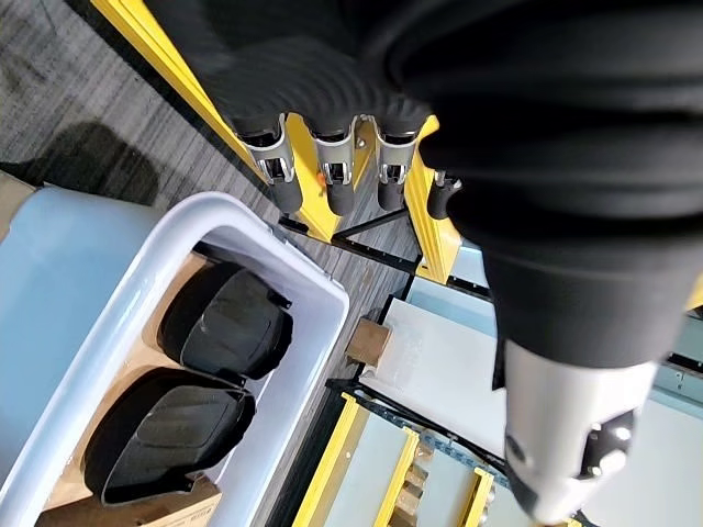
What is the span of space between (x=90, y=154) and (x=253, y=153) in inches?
24.73

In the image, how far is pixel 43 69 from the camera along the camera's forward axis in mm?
501

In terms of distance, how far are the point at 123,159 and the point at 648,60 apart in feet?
2.531

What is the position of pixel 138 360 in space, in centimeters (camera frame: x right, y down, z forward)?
(-23.0, 8.1, 36.0)

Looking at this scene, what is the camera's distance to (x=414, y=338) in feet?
5.740

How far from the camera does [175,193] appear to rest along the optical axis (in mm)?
728

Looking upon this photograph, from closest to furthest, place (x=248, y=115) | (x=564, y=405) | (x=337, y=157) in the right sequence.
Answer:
(x=564, y=405) → (x=248, y=115) → (x=337, y=157)

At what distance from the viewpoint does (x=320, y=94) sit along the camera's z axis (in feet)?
0.267

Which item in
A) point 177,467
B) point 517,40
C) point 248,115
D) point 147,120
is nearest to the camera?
point 517,40

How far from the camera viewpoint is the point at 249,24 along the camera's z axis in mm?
63

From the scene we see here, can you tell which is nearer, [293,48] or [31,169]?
[293,48]

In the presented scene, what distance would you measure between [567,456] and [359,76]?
0.088m

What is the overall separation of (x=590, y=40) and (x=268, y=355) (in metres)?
0.522

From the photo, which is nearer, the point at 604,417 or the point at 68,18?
the point at 604,417

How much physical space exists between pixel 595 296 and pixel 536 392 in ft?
0.079

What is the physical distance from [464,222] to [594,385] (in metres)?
0.037

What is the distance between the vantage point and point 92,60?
547 millimetres

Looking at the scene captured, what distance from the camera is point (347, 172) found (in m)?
0.166

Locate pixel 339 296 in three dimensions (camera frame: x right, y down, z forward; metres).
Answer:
(-0.029, 0.021, 0.518)

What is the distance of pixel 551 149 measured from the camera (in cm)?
4.6

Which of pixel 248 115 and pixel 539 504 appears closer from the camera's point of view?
pixel 539 504

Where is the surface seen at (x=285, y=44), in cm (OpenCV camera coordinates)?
(-1.4, -4.6, 6.7)

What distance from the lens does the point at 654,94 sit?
0.133 ft
